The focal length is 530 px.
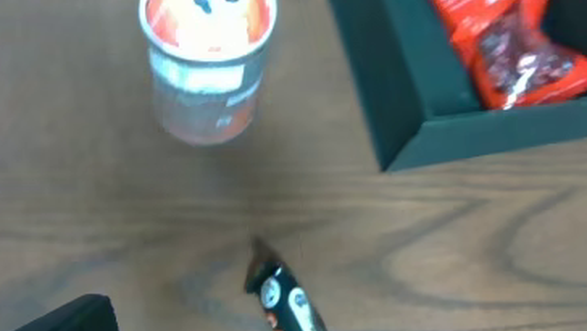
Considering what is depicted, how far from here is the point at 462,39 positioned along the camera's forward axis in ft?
1.345

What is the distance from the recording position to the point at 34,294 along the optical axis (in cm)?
30.5

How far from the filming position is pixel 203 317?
0.313 meters

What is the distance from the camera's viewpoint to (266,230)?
13.32 inches

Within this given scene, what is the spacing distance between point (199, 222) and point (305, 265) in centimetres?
7.1

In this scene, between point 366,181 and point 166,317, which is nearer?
point 166,317

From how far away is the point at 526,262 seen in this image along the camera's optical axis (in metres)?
0.358

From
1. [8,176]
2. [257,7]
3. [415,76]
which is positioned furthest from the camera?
[8,176]

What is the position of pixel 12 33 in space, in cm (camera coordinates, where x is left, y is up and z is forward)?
(18.5, 8.8, 36.3)

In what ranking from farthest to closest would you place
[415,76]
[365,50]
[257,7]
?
[365,50] > [415,76] > [257,7]

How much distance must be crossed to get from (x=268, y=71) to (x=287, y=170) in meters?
0.078

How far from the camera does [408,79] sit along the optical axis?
311 mm

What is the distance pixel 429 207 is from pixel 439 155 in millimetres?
37

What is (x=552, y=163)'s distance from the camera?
0.393 meters

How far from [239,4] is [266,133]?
10.4 centimetres

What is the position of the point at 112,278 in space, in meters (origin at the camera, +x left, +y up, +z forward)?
(0.102, -0.064, 0.314)

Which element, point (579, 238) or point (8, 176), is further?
point (579, 238)

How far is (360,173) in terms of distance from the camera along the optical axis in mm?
364

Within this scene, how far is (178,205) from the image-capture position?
0.336 m

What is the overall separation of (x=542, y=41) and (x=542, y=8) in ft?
0.155

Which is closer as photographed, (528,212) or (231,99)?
(231,99)

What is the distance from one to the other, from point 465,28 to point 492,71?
0.047 m

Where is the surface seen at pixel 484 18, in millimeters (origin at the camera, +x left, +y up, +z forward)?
(-153, 117, 398)
